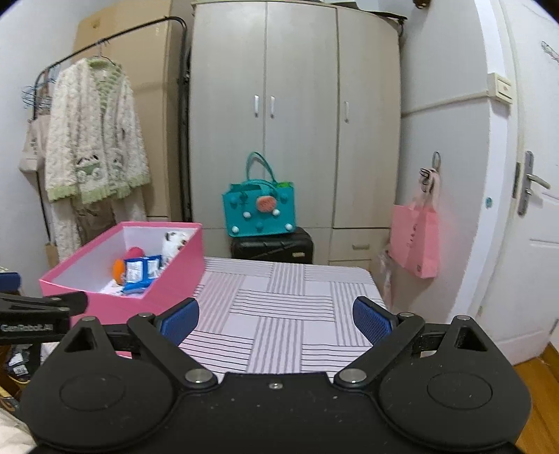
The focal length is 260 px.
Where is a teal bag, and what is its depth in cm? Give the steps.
Location: (257, 207)
Edge pixels: (222, 196), (294, 191)
Apparent size = sqrt((294 - 222)^2 + (196 - 191)^2) = 72 px
Physical size: about 29.4 cm
Distance = focal length * physical size / apparent size = 260 * 29.4 / 72 = 106.2 cm
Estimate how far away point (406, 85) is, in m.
1.066
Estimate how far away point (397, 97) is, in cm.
109.1
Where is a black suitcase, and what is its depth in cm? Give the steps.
Location: (288, 248)
Edge pixels: (231, 241), (313, 246)
Apparent size = sqrt((313 - 231)^2 + (246 - 241)^2) = 82 px
Physical size: about 35.2 cm
Distance = focal length * physical size / apparent size = 260 * 35.2 / 82 = 111.6 cm
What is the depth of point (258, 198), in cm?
105.3
